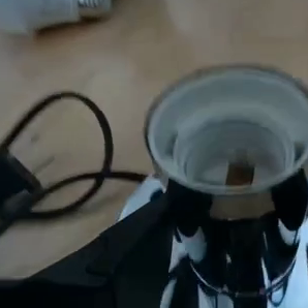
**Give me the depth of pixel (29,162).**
Roughly 229 millimetres.

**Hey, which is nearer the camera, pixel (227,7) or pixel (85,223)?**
Pixel (85,223).

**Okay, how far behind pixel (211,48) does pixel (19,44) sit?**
Roughly 69 millimetres.

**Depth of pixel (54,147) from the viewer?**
Roughly 232 millimetres.

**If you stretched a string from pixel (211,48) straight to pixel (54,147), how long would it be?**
Roughly 137 millimetres.

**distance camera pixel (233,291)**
Roughly 104 millimetres.

